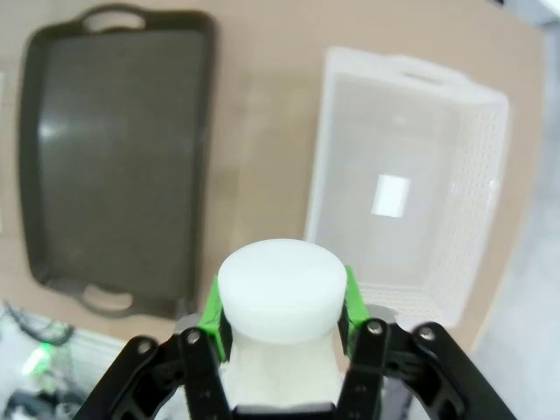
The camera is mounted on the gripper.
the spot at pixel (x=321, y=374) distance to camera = 122 millimeters
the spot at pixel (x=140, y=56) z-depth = 322 millimeters
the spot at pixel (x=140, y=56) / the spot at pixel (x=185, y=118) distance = 102 millimeters
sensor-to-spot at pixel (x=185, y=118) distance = 347 millimeters
